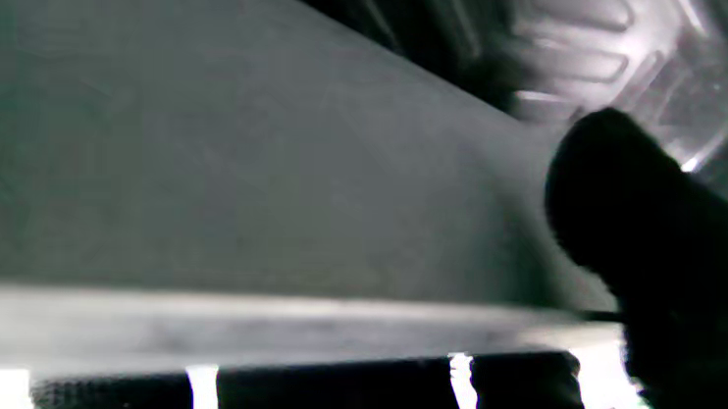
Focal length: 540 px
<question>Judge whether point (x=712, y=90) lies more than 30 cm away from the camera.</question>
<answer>no</answer>
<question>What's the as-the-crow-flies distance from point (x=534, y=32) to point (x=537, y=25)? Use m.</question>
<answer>Looks like 0.003 m.</answer>
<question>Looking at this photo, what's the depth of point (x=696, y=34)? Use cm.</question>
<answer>Around 16.9 cm.</answer>
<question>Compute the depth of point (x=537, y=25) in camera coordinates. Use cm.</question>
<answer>About 14.4 cm.</answer>
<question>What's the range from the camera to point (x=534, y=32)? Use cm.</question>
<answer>Approximately 14.7 cm.</answer>
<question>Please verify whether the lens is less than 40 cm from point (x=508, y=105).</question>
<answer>yes</answer>
